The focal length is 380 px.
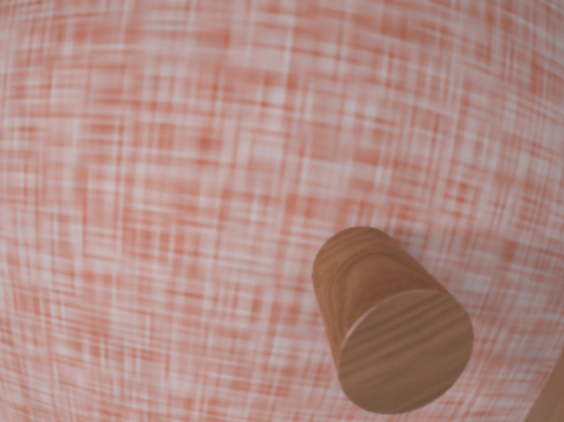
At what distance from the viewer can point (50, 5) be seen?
5.39 inches

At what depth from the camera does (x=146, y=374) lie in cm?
17.7

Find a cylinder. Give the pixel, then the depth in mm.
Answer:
(389, 323), 98 mm

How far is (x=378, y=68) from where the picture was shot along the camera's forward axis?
0.152 metres

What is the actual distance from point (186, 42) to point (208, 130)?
0.131 feet

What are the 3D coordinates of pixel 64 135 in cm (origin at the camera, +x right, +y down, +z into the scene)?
(-9.7, -3.8, 15.1)

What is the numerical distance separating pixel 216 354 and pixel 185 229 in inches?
2.59

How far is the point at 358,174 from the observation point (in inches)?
6.34

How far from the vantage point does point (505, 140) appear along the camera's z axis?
0.160 m

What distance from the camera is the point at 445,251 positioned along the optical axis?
17.0 cm

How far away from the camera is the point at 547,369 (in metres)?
0.190

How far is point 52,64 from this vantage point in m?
0.143

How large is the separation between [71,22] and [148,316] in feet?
0.482

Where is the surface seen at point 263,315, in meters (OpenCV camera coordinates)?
(-0.008, 0.049, 0.172)
